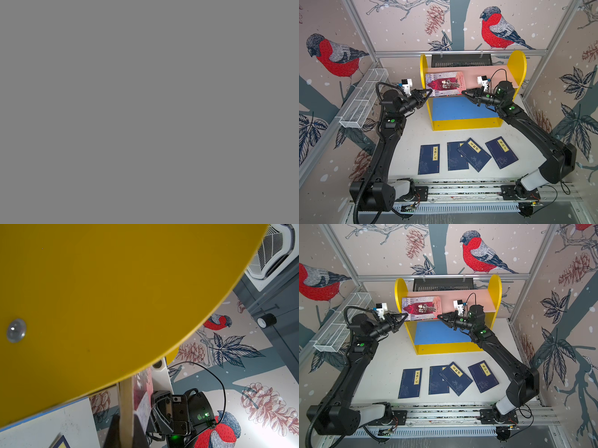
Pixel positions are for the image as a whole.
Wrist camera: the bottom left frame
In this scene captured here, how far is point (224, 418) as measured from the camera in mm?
760

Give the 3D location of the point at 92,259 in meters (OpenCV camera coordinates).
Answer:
(-0.024, -0.029, 0.059)

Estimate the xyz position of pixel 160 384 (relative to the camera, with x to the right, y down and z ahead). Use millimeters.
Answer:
(19, 94, 328)

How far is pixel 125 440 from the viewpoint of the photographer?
0.07m

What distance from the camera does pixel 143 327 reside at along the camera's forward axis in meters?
0.05

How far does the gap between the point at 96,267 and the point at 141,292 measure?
0.071ft

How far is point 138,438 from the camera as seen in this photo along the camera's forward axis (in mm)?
73

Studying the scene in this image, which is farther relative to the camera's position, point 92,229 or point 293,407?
point 293,407

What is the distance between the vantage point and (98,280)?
0.06m

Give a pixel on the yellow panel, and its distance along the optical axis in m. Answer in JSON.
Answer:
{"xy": [72, 284], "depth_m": 0.059}

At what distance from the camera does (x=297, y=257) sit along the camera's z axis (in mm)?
1891

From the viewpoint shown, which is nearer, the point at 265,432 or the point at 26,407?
the point at 26,407

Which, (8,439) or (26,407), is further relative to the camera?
(8,439)

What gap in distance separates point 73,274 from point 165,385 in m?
0.30

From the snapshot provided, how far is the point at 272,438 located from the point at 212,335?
457 mm

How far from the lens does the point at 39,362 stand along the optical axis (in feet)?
0.18

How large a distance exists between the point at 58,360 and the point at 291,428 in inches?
37.89

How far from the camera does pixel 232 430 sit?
749 millimetres
